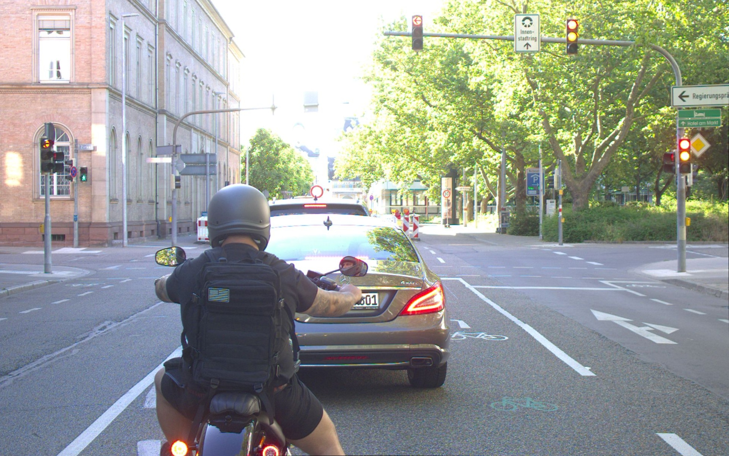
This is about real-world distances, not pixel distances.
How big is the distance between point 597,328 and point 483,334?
2.00 metres

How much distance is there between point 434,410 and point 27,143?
4092 cm

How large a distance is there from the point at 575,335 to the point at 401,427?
22.5ft

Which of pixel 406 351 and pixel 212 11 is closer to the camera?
pixel 406 351

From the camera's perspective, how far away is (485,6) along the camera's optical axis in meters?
52.3

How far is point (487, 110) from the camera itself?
69.6m

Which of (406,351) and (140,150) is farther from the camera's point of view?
(140,150)

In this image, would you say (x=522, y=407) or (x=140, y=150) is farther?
(x=140, y=150)

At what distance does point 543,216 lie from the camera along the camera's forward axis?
71587 millimetres

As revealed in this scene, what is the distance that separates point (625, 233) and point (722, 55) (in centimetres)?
819

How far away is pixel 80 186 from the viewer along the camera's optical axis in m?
49.0

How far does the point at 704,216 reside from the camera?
5227 centimetres

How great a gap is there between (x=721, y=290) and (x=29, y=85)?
3129cm

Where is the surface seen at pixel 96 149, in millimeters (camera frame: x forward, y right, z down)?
(48291, -9863, -2724)

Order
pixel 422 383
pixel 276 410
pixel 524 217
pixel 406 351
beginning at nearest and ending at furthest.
pixel 276 410 < pixel 406 351 < pixel 422 383 < pixel 524 217

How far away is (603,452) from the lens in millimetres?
8173

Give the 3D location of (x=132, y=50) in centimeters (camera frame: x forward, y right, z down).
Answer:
(5152, -909, -679)

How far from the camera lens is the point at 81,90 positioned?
4832 centimetres

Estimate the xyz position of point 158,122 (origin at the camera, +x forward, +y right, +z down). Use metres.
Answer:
(57.97, -9.06, -4.45)

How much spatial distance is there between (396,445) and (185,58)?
5763 centimetres

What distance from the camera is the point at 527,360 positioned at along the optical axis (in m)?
13.0

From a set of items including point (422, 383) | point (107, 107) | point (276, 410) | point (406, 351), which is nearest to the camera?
point (276, 410)

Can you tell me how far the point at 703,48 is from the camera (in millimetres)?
50812
